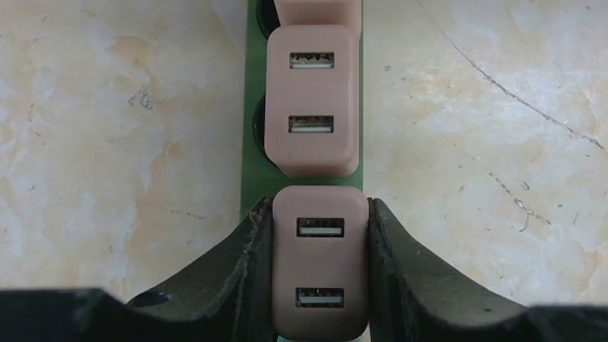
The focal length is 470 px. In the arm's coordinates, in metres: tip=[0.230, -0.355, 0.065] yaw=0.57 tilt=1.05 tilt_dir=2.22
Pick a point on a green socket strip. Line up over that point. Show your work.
Green socket strip: at (265, 180)
Going straight down, the gripper lands at: (322, 211)
Gap right in the image ~ -0.022 m
Gap up in the image ~ 0.012 m
Image right, in the arm's axes = (cos(yaw), sin(yaw)) = (cos(0.57), sin(0.57)) = (0.842, 0.540)
Image up, in the arm's axes = (-sin(yaw), cos(yaw)) = (-0.540, 0.842)
Move = gap right * image right + gap up * image up = -0.022 * (0.842, 0.540) + 0.012 * (-0.540, 0.842) = (-0.025, -0.002) m
New position = tip + move = (0.230, -0.355) + (-0.025, -0.002) = (0.205, -0.357) m
Length of the move = sqrt((-0.025)**2 + (-0.002)**2) = 0.025 m
Already lined up (within 0.02 m)? 0.025 >= 0.02, so no
